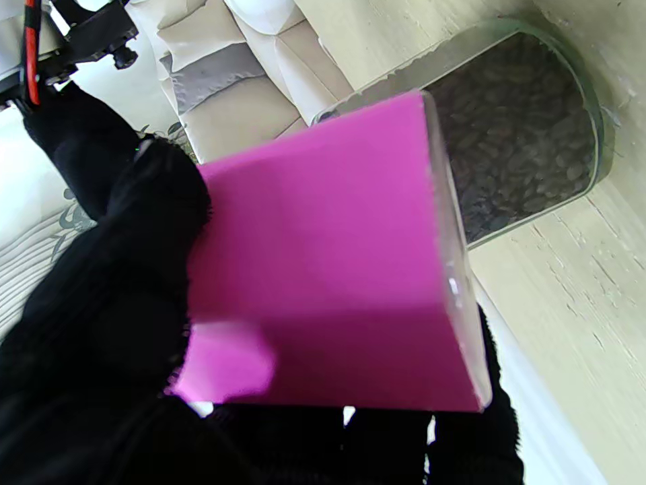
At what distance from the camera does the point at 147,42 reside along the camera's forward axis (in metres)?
0.88

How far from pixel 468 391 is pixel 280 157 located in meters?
0.07

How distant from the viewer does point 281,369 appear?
88 mm

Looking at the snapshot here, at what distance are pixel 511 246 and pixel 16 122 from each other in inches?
45.31

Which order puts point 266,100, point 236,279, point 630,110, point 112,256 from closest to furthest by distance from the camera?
point 112,256 < point 236,279 < point 630,110 < point 266,100

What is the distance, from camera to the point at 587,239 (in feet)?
0.81

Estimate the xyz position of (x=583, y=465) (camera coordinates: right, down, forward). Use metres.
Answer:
(0.309, 0.265, 0.457)

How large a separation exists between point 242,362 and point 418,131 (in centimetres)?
6.8

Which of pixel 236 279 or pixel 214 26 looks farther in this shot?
pixel 214 26

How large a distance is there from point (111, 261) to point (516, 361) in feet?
1.79

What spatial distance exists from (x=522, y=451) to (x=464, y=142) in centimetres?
45.8

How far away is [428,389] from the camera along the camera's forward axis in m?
0.08

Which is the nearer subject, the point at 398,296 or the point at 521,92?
the point at 398,296

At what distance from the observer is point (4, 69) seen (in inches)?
7.19

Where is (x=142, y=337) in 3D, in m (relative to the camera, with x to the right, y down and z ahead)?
(-0.030, 0.016, 0.058)

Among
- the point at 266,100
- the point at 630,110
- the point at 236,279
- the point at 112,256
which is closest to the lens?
the point at 112,256

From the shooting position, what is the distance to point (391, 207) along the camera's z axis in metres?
0.08

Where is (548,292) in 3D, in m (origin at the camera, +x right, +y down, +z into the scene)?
(0.198, 0.045, 0.342)

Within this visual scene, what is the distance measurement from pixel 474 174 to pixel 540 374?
0.41 m

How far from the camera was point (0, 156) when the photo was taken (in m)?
0.85

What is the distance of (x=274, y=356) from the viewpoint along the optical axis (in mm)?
85

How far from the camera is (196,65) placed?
31.28 inches

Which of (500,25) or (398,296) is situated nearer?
(398,296)
